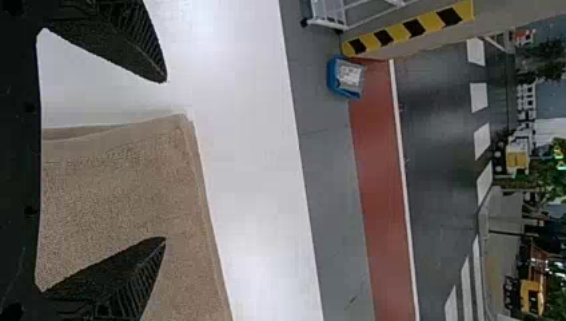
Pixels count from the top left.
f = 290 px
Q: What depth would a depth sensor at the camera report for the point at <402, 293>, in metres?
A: 2.77
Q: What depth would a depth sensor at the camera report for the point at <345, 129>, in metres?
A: 2.05
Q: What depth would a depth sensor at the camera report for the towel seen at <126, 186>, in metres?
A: 0.25
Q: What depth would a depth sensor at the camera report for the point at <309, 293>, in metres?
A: 0.45
